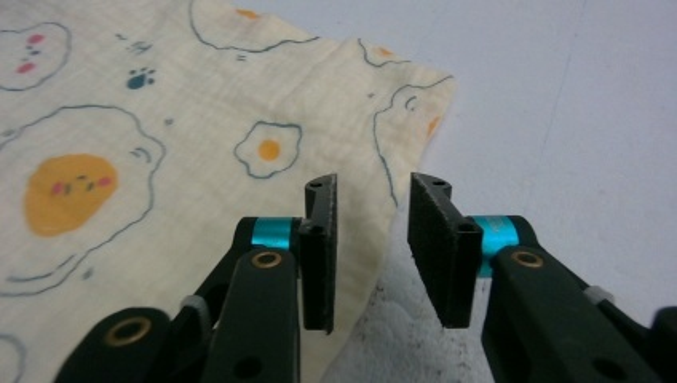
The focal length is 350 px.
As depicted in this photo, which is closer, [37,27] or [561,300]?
[561,300]

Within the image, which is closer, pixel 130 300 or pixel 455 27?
pixel 130 300

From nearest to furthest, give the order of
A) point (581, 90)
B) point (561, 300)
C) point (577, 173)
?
point (561, 300) → point (577, 173) → point (581, 90)

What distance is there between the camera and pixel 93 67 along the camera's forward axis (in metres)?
0.187

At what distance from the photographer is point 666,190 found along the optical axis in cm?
14.0

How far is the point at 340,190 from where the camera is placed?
142 mm

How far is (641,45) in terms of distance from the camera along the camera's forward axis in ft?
0.627

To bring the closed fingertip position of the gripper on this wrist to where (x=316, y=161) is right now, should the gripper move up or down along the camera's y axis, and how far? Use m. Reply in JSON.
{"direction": "up", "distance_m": 0.019}

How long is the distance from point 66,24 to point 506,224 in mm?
264

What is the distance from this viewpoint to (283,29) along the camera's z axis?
0.203 m

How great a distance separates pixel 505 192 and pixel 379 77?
0.085m

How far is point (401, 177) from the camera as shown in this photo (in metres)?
0.145

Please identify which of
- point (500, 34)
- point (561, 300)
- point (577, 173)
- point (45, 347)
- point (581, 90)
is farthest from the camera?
point (500, 34)

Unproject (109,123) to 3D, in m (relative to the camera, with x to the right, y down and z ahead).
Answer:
(-0.109, -0.032, 0.164)

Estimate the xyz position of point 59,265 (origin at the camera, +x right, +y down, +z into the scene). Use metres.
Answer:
(-0.102, 0.027, 0.126)

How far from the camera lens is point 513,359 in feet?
0.206

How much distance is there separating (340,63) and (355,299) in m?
0.125

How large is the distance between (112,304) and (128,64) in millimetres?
133

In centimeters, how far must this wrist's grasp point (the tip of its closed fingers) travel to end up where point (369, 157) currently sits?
4.4

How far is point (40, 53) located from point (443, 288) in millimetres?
244

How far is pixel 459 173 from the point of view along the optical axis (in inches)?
5.75

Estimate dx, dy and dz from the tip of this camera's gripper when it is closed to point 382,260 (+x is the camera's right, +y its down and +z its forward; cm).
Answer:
(0.7, 1.9, 1.3)

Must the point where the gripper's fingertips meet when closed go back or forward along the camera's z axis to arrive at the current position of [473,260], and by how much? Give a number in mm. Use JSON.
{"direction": "back", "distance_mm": 39}

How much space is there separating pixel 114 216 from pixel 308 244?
0.343 feet

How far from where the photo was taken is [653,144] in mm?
153

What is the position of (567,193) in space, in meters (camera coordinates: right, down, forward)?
(0.093, 0.001, 0.140)

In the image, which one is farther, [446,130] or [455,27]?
[455,27]
